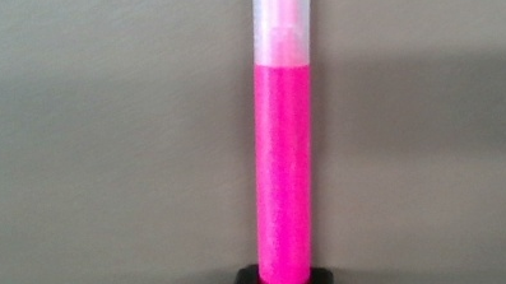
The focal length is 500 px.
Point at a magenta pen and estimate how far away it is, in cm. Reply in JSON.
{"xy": [282, 185], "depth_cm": 13.5}
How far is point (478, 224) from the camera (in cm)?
15.3
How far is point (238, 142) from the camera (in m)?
0.150
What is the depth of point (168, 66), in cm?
14.6
